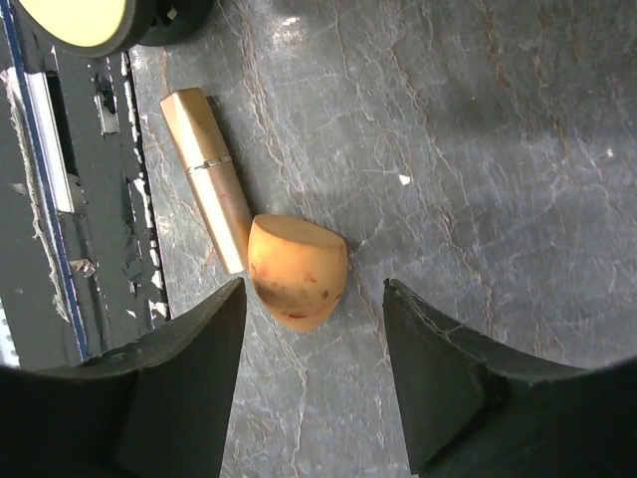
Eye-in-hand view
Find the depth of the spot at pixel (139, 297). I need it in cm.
21.1
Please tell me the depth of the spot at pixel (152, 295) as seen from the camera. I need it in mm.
208
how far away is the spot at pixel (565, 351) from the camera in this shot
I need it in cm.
16.2
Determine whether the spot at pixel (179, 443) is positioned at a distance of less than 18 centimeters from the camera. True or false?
true
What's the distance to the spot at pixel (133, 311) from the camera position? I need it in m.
0.214
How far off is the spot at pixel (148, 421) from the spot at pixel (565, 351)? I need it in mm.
166
